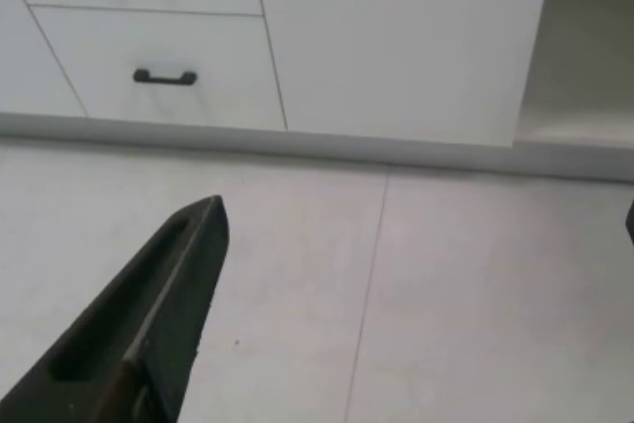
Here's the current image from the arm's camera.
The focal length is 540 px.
<question>Suppose the image is cut down the middle and the two halves trade places. Would the black handle then sit in the right-hand half?</question>
<answer>yes</answer>
<question>Which side should I shove the pulled-out drawer located at (177, 69) from, right or left, so it slides out of the frame across the more distant side edge?</question>
<answer>left</answer>
